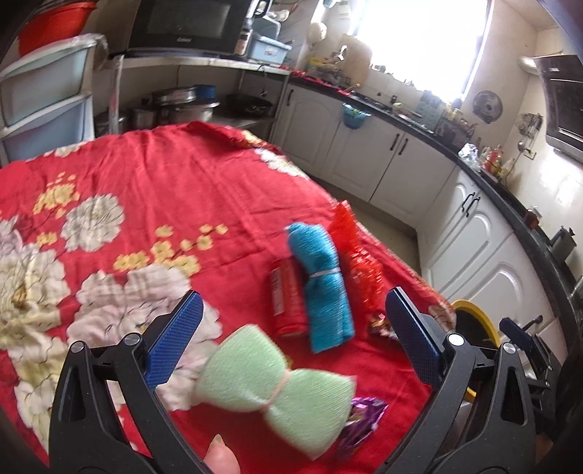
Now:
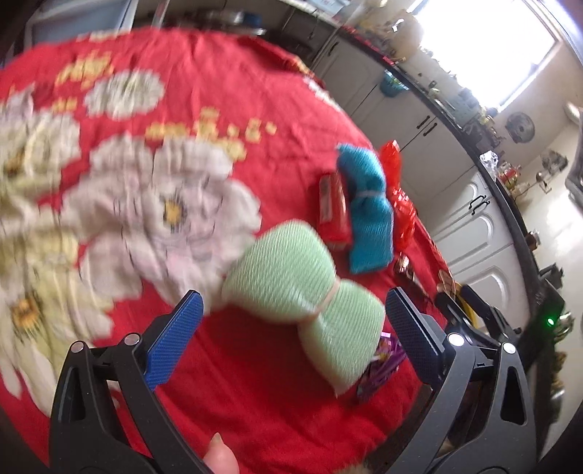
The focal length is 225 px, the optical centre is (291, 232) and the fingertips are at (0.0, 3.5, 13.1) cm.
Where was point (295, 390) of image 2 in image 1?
[273, 459]
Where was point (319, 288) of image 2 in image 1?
[269, 382]
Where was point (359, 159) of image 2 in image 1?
[304, 241]
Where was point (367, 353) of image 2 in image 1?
[331, 426]
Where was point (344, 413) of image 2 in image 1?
[327, 469]
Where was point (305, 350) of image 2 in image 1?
[272, 430]
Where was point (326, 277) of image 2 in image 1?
[275, 371]
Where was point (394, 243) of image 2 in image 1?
[355, 313]
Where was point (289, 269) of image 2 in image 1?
[239, 372]
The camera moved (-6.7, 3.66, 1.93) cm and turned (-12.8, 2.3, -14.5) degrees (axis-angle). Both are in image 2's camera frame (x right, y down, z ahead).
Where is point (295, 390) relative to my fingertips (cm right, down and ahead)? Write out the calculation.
Match in image 1: (273, 459)
Lens distortion: too large to triangulate
Estimated depth ≈ 13.0 cm
Right of the camera ≈ 0.3 cm
Down from the camera ≈ 11.2 cm
From the fingertips = (right, down, depth) - fingertips = (0.3, 11.2, 13.0) - (0.0, 3.5, 13.1) = (0.3, 7.7, -0.1) cm
Between the fingers? no
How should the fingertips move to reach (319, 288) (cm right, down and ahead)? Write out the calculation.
Match in image 1: (269, 382)
Lens distortion: too large to triangulate
Estimated depth ≈ 14.6 cm
Right of the camera = (x - centre x) · depth / focal length = (319 - 291) · 14.6 / 225 = 1.8 cm
Down from the camera = (y - centre y) · depth / focal length = (288 - 232) · 14.6 / 225 = 3.6 cm
From the fingertips = (right, down, depth) - fingertips = (1.8, 3.6, 14.6) - (0.0, 3.5, 13.1) = (1.8, 0.1, 1.5) cm
Between the fingers? maybe
